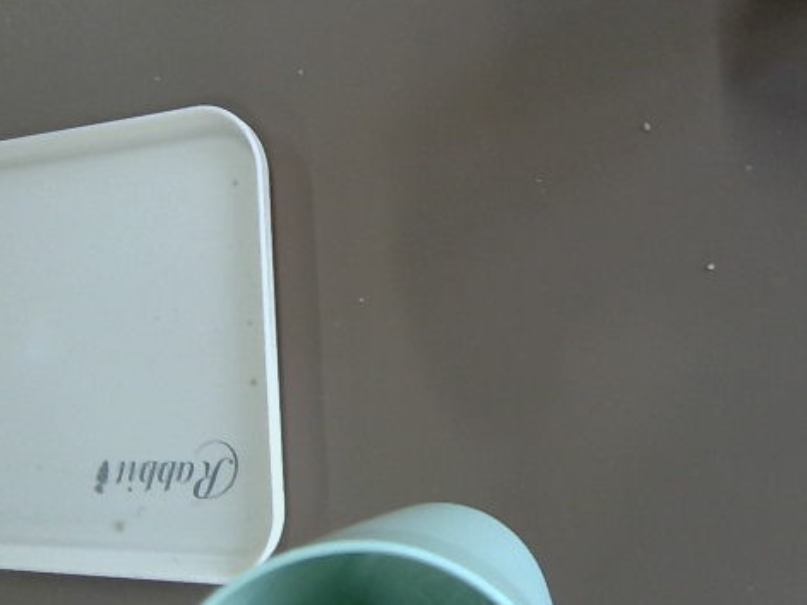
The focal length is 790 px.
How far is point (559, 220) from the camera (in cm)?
32.7
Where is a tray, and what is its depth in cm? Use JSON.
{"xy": [113, 383], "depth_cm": 39.9}
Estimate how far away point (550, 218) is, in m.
0.33
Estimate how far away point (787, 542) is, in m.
0.29
